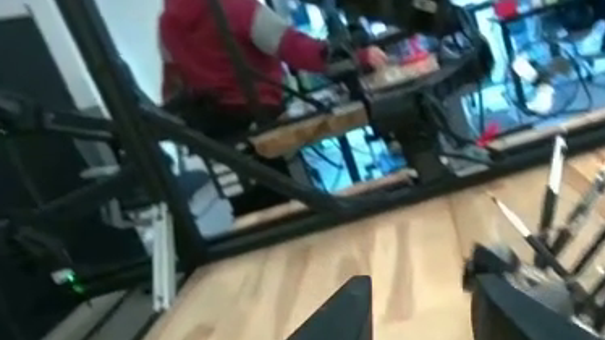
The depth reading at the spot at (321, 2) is 55 cm.
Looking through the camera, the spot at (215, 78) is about 196 cm away.
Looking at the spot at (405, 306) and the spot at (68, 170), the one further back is the spot at (68, 170).
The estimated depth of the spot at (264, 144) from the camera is 180 cm.
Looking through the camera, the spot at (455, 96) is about 73 cm away.
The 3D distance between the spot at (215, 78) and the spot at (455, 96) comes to 135 cm.
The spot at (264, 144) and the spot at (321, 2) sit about 126 cm from each other.
